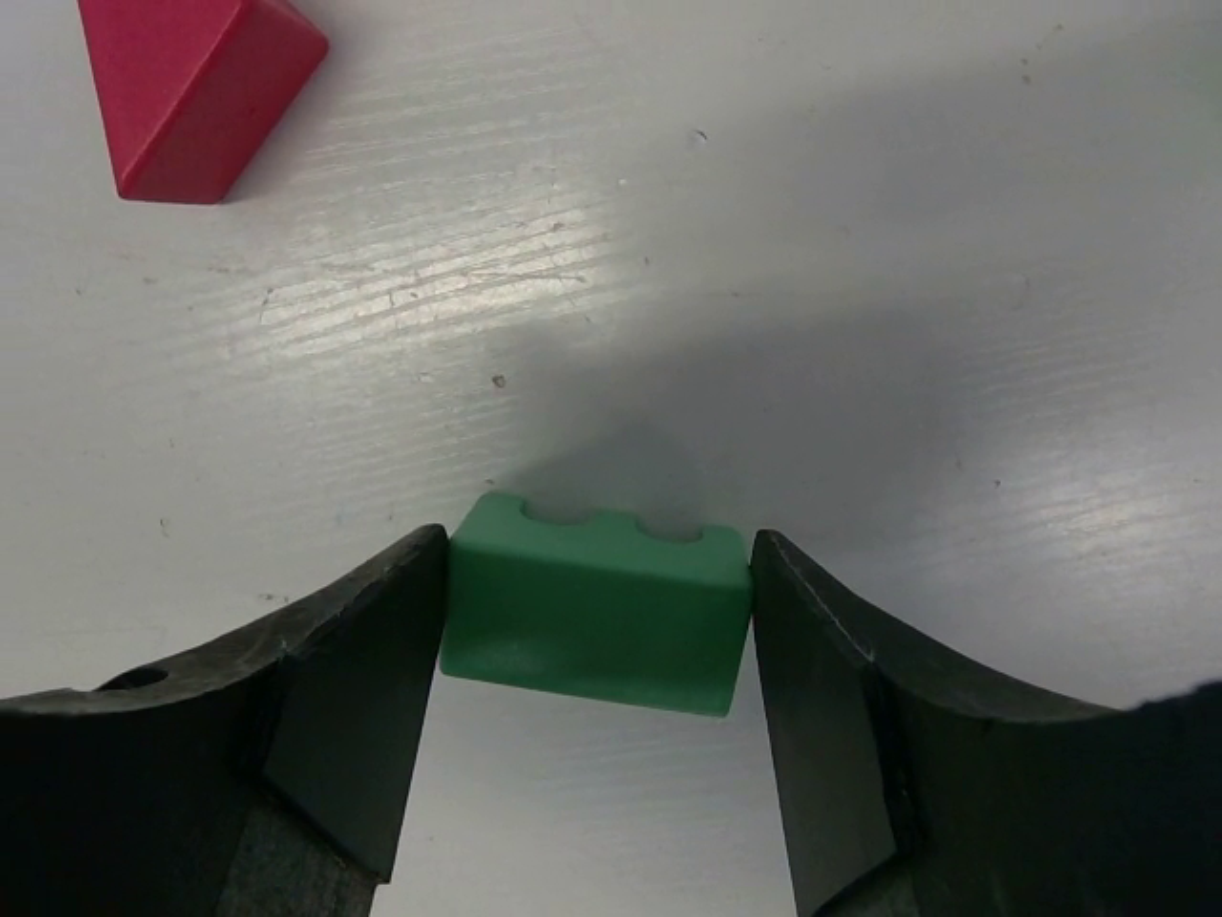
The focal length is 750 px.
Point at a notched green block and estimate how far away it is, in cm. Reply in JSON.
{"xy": [600, 610], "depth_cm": 14.2}
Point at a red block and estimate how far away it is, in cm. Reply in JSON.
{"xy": [197, 77], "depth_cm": 12.1}
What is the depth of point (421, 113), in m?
0.148
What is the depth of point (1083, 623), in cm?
17.0
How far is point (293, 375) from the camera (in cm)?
16.3
